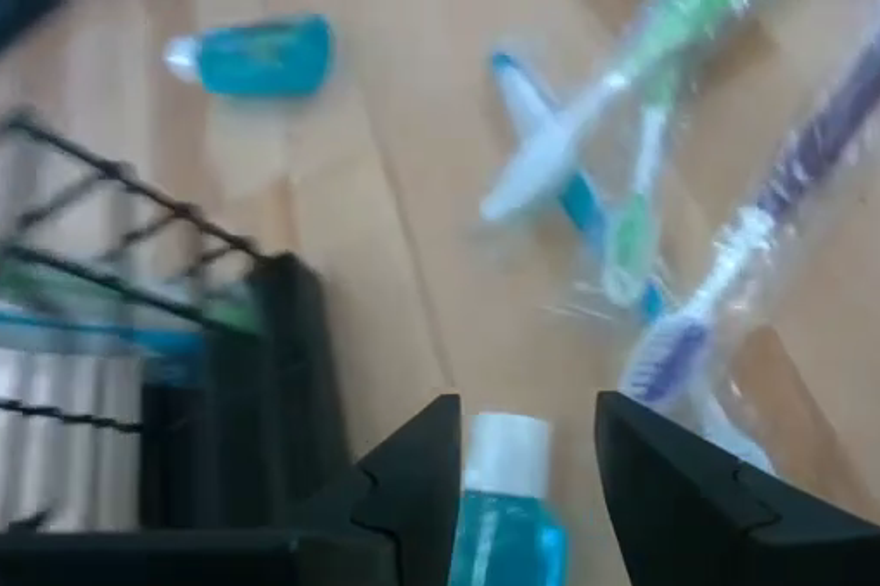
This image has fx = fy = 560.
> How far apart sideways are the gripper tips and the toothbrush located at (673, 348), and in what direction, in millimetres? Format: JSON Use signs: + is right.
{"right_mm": 38}
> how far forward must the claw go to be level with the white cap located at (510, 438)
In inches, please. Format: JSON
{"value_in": 0.9}
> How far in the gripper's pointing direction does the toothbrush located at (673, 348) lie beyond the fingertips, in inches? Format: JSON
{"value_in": 1.3}
